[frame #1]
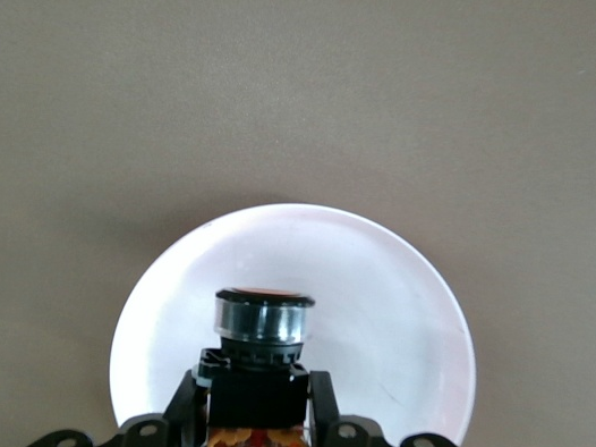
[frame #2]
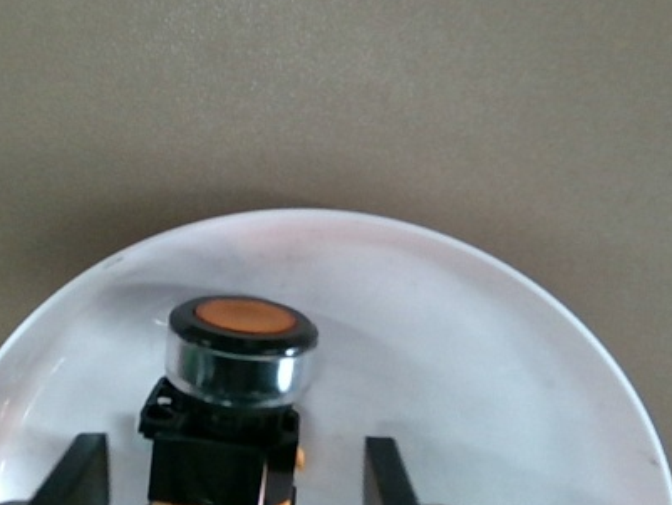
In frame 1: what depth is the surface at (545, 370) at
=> Measured from the camera, the surface at (545, 370) is 24.2 cm away.
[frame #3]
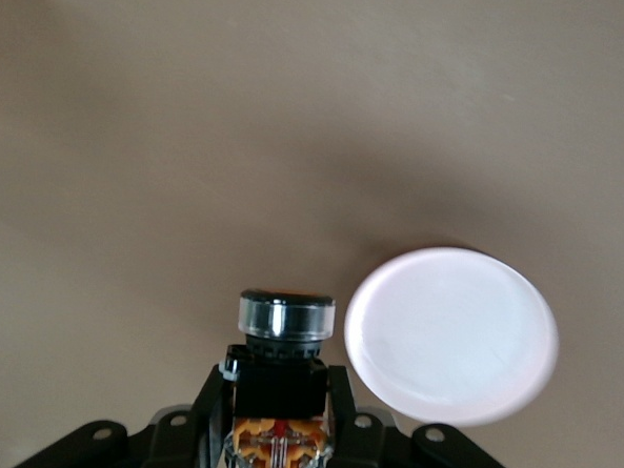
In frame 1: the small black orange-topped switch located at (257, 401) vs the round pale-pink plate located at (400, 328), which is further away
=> Checking the small black orange-topped switch located at (257, 401) against the round pale-pink plate located at (400, 328), the farther from the camera turns out to be the round pale-pink plate.
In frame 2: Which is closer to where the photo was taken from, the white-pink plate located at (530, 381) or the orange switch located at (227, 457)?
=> Out of the white-pink plate located at (530, 381) and the orange switch located at (227, 457), closest to the camera is the orange switch.
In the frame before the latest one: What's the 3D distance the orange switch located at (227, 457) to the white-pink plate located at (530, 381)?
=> The direct distance between the orange switch located at (227, 457) and the white-pink plate located at (530, 381) works out to 7.8 cm.
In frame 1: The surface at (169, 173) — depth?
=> The camera sees the surface at (169, 173) at a depth of 22.6 cm.
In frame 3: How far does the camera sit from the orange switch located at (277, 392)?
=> The orange switch located at (277, 392) has a depth from the camera of 14.0 cm.
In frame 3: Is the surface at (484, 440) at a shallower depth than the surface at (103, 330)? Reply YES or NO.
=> YES
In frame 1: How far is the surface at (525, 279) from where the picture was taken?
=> The surface at (525, 279) sits 23.5 cm from the camera.
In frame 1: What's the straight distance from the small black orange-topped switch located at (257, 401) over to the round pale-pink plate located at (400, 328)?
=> The distance separating the small black orange-topped switch located at (257, 401) and the round pale-pink plate located at (400, 328) is roughly 11.3 cm.
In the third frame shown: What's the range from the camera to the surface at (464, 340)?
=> The photo places the surface at (464, 340) at a depth of 38.5 cm.
